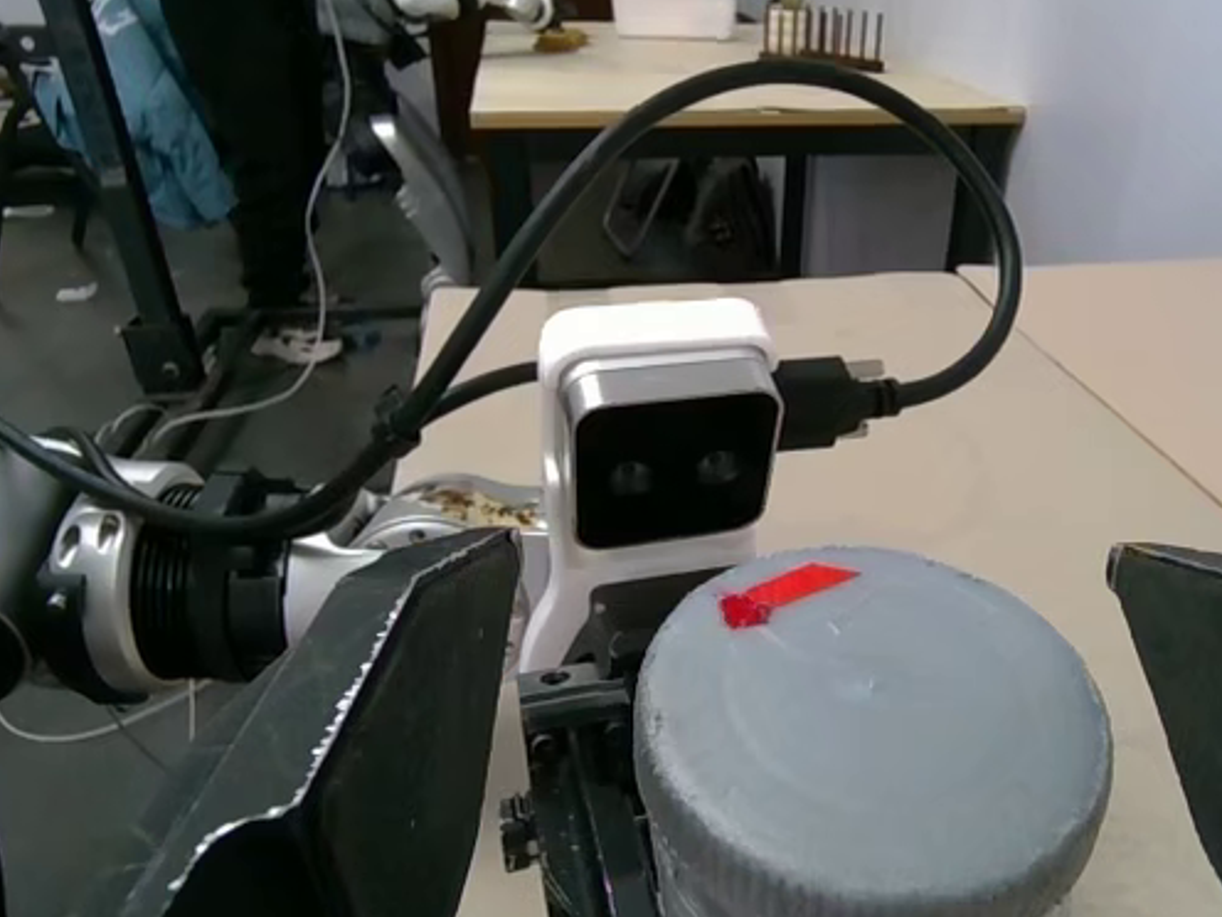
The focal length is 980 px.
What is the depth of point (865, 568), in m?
0.113
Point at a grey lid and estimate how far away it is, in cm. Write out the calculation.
Position in the image: (873, 770)
Endpoints: (636, 753), (1109, 753)
Size in pixels = 1109 − 636 = 473 px
True size ≈ 4.4 cm
Distance = focal length × true size / size in pixels = 980 × 4.4 / 473 = 9.1 cm
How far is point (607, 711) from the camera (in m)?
0.162
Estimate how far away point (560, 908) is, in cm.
14.4
